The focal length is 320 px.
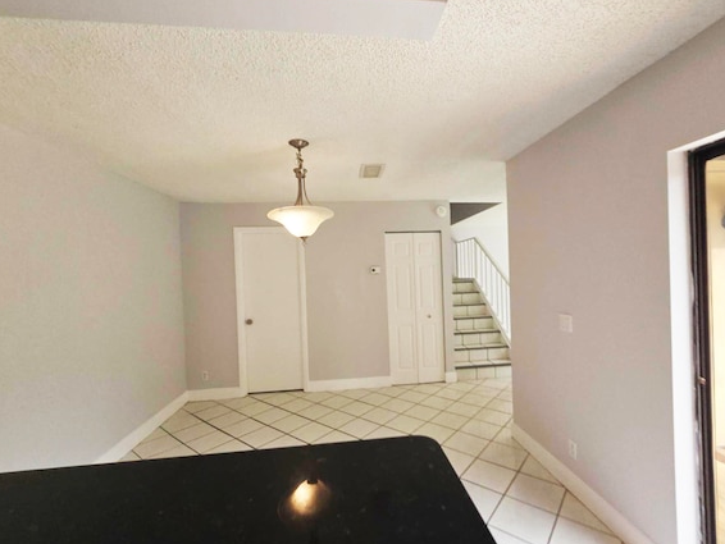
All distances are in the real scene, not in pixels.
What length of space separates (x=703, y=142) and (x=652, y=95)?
0.32m

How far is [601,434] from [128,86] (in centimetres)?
312

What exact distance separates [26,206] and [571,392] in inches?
143

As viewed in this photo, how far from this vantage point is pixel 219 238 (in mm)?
3991

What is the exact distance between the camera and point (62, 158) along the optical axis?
2318 mm

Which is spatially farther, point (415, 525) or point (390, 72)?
point (390, 72)

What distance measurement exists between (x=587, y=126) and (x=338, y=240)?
2.84 meters

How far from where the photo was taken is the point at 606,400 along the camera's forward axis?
5.64ft

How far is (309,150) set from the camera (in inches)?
95.4

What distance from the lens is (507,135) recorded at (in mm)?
2161

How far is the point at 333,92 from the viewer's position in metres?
1.66

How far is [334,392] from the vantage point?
3988mm

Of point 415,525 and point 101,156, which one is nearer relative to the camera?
point 415,525

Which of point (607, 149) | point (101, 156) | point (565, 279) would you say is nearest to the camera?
point (607, 149)

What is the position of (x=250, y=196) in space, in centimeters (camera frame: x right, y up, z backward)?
(-127, 86, -373)

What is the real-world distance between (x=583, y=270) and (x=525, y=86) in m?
1.11

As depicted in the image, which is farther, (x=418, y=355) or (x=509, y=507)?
(x=418, y=355)

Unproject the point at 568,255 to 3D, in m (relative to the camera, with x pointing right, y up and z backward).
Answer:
(1.35, 0.11, -1.99)

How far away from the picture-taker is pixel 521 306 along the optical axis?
2.52 metres

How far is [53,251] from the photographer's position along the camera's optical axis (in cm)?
222

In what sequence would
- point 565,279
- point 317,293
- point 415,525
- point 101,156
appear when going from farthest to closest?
point 317,293
point 101,156
point 565,279
point 415,525

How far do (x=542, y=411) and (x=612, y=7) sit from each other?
237 cm

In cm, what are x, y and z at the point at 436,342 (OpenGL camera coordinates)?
(100, -95, -416)
